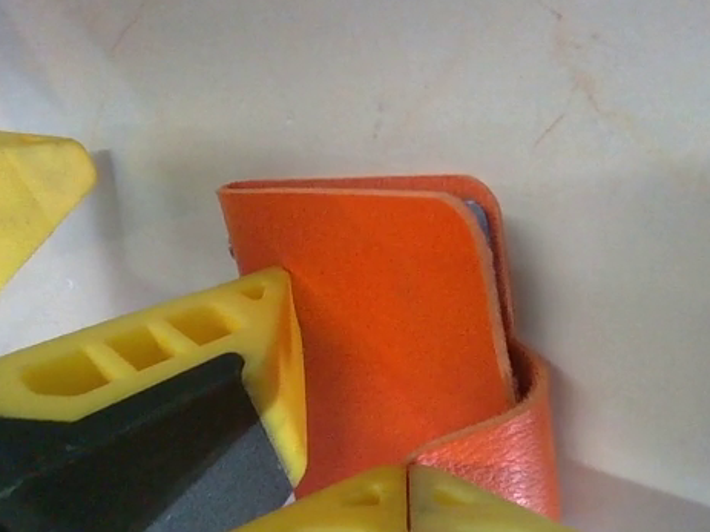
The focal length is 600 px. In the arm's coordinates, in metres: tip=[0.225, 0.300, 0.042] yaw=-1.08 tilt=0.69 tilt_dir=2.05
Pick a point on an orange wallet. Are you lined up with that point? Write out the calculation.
Orange wallet: at (422, 376)
Spot straight below the gripper: (475, 435)
Gap right in the image ≈ -0.012 m
Gap up in the image ≈ 0.007 m
Image right, in the arm's axes = (cos(yaw), sin(yaw)) = (cos(-1.08), sin(-1.08)) = (0.471, -0.882)
Image up, in the arm's axes = (-sin(yaw), cos(yaw)) = (0.882, 0.471)
Move = gap right * image right + gap up * image up = -0.012 * (0.471, -0.882) + 0.007 * (0.882, 0.471) = (0.001, 0.014) m
New position = tip + move = (0.225, 0.300) + (0.001, 0.014) = (0.226, 0.314) m
Length of the move = sqrt(0.001^2 + 0.014^2) = 0.014 m
Lined up (within 0.02 m)? 0.014 < 0.02, so yes
